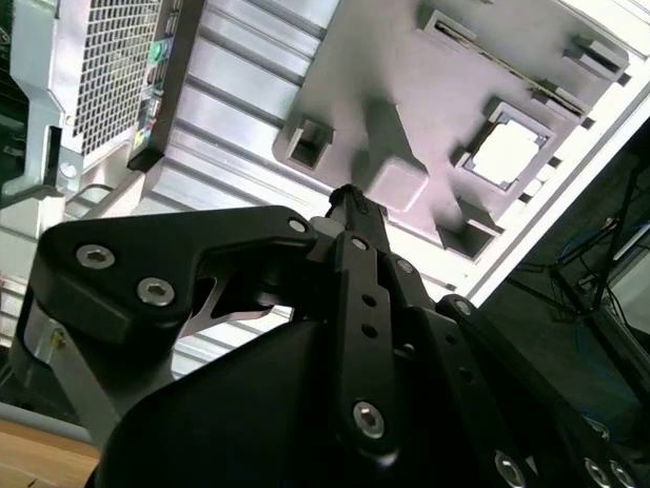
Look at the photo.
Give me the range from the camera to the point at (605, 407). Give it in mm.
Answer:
The point at (605, 407) sits about 1787 millimeters away.
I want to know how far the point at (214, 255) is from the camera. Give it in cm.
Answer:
It's about 9.3 centimeters away.
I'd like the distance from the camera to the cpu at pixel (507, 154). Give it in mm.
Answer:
Estimated at 345 millimeters.
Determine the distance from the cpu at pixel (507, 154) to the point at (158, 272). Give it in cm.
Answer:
I get 33.2 centimeters.
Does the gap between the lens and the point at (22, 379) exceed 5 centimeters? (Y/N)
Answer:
Y
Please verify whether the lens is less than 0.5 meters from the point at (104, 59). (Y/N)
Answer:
Y
